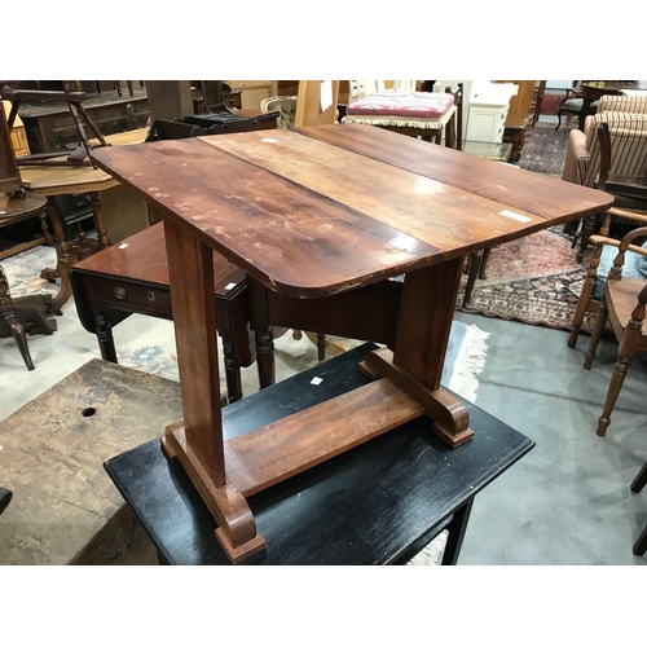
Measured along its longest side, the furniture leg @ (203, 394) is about 0.63 m.
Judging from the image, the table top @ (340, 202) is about 0.88 m long.
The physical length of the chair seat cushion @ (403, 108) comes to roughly 0.50 m.
